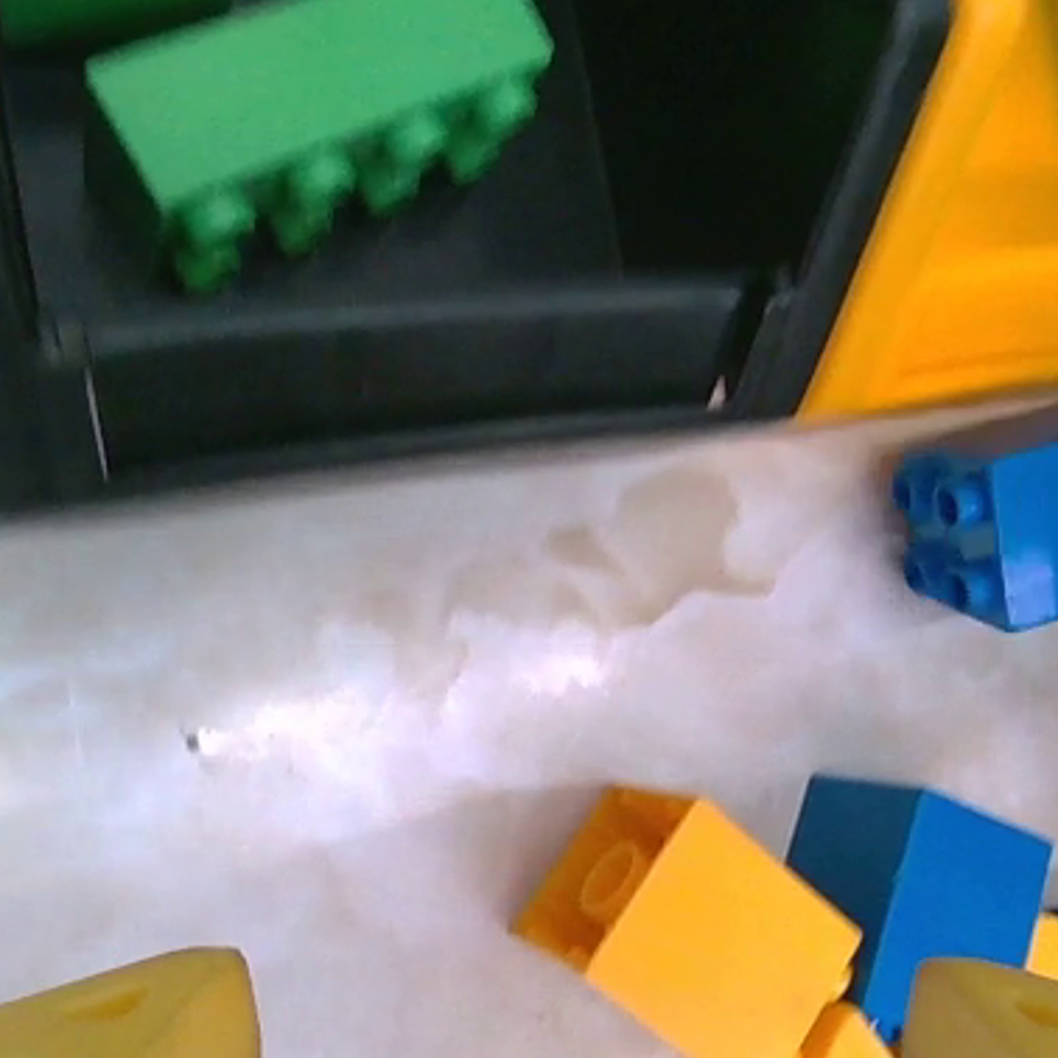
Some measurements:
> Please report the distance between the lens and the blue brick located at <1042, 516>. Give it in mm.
~194 mm
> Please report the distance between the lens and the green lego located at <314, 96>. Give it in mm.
~149 mm
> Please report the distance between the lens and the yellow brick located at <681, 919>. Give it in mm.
~164 mm
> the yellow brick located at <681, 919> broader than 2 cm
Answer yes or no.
yes
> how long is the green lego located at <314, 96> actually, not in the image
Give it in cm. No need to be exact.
~7 cm
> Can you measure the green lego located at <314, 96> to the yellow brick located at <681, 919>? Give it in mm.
~128 mm
